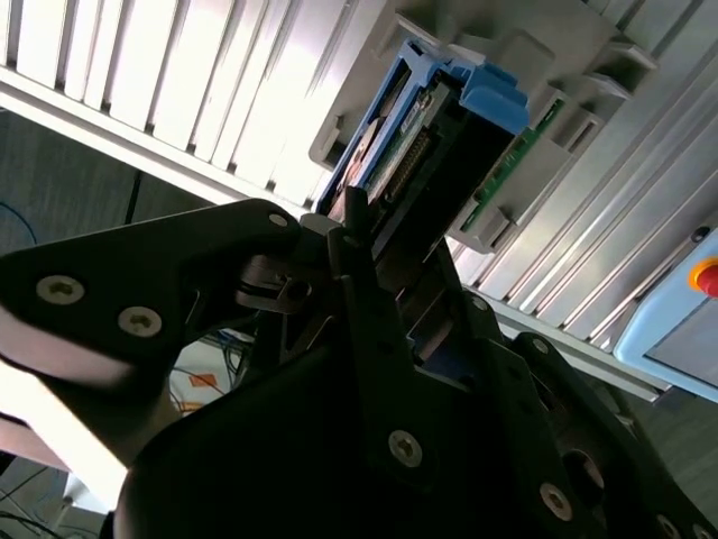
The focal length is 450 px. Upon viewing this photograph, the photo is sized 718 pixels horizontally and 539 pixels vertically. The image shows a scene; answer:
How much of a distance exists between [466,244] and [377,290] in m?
0.361

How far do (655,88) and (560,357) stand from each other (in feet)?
1.206

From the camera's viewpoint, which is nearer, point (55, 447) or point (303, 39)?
point (55, 447)

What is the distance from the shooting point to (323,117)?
39.4 cm

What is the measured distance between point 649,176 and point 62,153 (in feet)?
4.787

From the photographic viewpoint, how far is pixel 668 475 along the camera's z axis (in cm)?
9.4

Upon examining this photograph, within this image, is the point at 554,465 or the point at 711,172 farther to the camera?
the point at 711,172

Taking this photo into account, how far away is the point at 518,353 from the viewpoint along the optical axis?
12.0cm

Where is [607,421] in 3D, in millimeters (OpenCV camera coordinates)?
(58, 36, 102)

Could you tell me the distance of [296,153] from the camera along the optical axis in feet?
1.350

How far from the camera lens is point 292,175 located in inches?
16.62

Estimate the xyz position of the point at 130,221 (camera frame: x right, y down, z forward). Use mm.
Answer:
(-694, -138, 1348)

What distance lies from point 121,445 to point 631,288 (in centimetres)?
52.8

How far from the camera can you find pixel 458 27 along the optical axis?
0.350 metres

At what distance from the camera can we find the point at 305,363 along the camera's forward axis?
0.082m

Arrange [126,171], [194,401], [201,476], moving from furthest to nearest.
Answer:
[194,401] → [126,171] → [201,476]

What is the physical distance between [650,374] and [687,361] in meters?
0.041

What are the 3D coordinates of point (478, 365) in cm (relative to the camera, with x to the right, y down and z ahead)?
(2.7, 2.2, 9.9)

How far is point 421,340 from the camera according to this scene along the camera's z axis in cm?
13.0

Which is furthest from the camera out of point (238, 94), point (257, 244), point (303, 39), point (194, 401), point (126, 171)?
point (194, 401)

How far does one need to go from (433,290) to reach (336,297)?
0.044m

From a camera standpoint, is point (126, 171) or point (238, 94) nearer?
point (238, 94)

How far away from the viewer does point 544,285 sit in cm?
47.7
